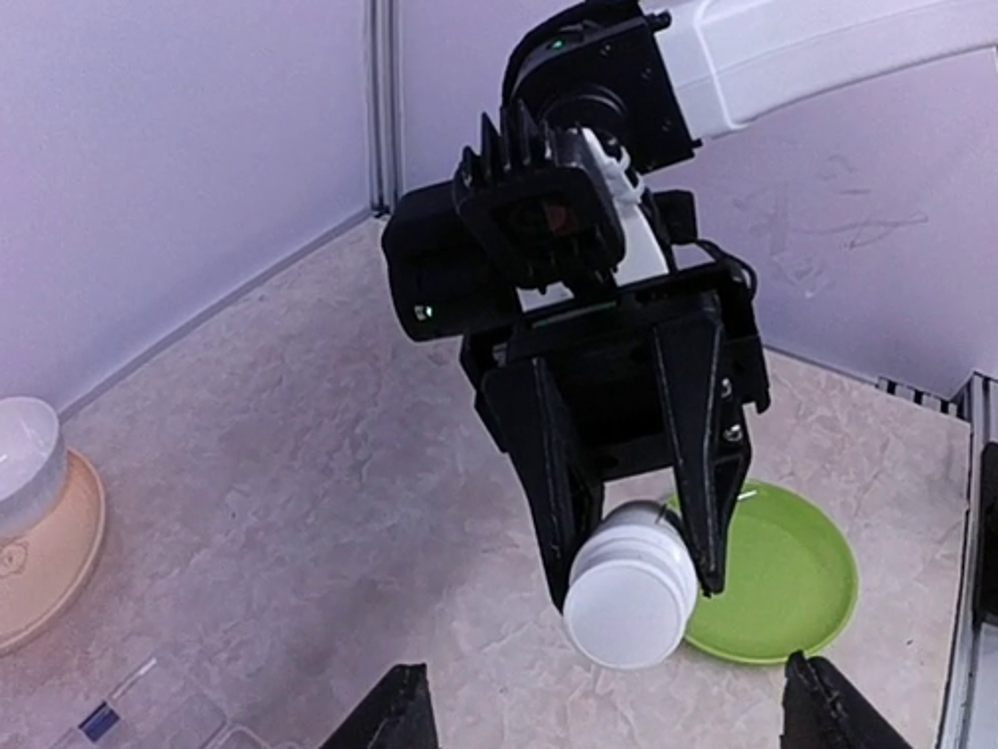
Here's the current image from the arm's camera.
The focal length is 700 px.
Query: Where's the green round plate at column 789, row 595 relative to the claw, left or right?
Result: Right
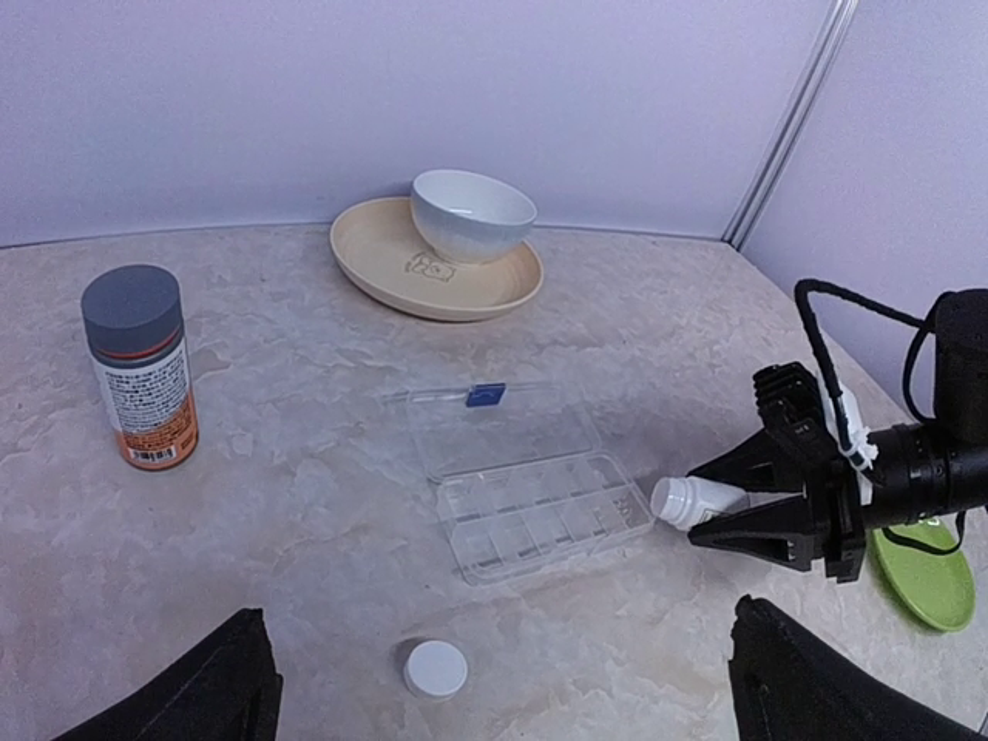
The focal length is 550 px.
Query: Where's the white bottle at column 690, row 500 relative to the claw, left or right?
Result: Right
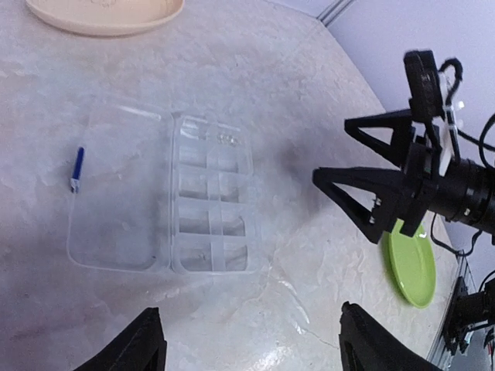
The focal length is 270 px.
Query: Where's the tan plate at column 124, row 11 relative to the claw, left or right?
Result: Left
